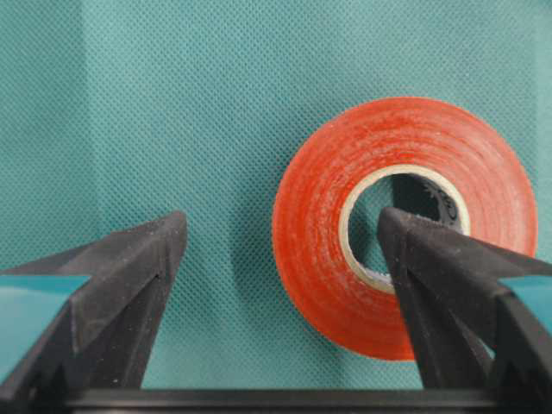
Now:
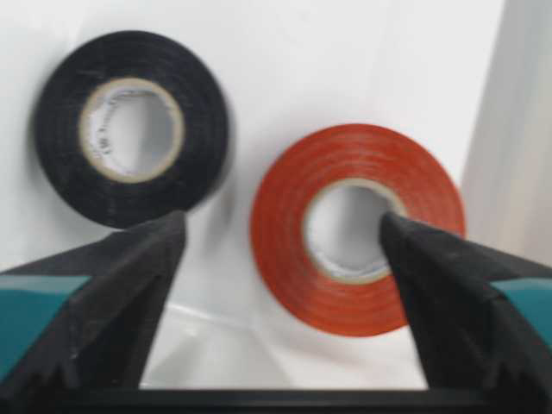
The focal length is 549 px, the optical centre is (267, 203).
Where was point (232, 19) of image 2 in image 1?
out of view
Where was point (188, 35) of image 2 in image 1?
out of view
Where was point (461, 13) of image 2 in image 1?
out of view
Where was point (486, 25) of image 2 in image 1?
out of view
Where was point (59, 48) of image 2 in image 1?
out of view
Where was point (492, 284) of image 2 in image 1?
on the gripper
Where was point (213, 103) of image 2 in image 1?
out of view
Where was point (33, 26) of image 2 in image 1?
out of view
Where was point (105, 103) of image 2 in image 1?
out of view
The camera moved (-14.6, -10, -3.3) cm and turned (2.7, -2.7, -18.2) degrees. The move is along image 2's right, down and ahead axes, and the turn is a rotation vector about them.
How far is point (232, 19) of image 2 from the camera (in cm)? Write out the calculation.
Match in image 1: out of view, so can't triangulate
Estimated depth: about 20.9 cm
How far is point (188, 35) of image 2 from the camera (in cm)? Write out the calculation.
Match in image 1: out of view, so can't triangulate
Estimated depth: about 21.0 cm
